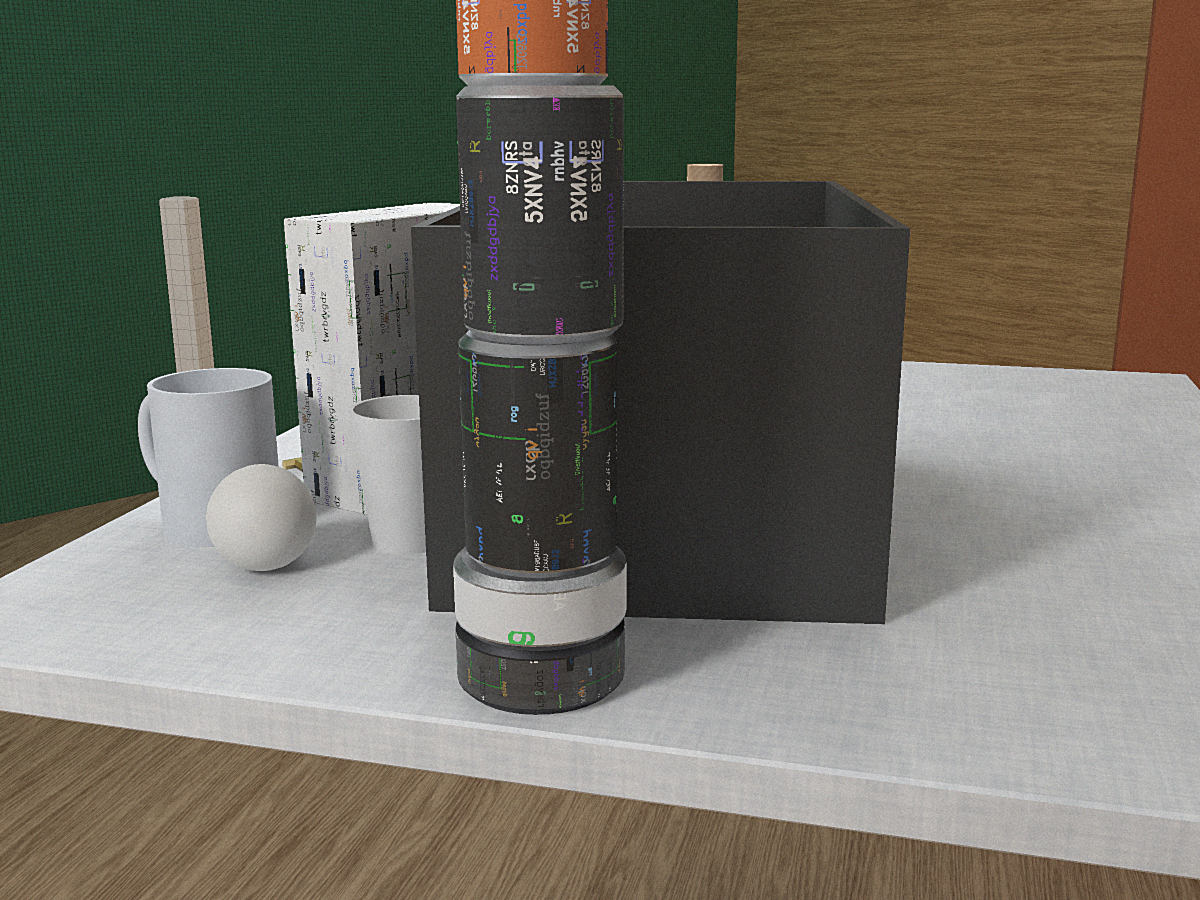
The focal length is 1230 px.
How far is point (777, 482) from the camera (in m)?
0.67
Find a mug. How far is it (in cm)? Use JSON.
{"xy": [203, 440], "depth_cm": 79.4}
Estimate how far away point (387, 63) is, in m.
3.75
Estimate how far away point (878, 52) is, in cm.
428.1
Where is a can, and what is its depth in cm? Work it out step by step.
Location: (539, 605)
Edges: (455, 598), (625, 599)
Size in the image = sqrt((625 - 455)^2 + (599 - 598)^2) = 170 px
True size ≈ 8.2 cm
Distance = focal length * true size / size in the image = 1230 * 8.2 / 170 = 59.3 cm
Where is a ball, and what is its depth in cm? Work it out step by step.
Location: (261, 517)
Edges: (223, 556), (299, 479)
Size in the image = sqrt((299 - 223)^2 + (556 - 479)^2) = 108 px
True size ≈ 6.4 cm
Distance = focal length * true size / size in the image = 1230 * 6.4 / 108 = 72.9 cm
